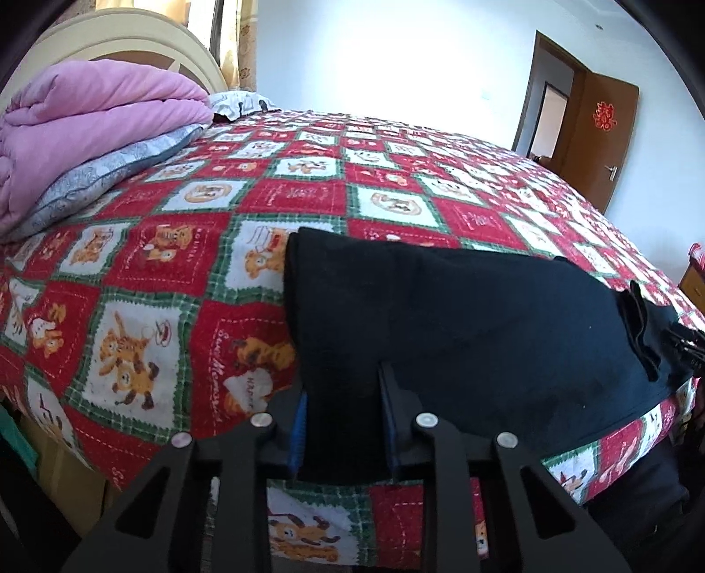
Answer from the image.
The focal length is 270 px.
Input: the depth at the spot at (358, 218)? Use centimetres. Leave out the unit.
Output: 22.0
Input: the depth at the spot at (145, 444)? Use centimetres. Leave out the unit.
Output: 9.8
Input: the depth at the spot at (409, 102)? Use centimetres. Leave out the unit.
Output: 178.6
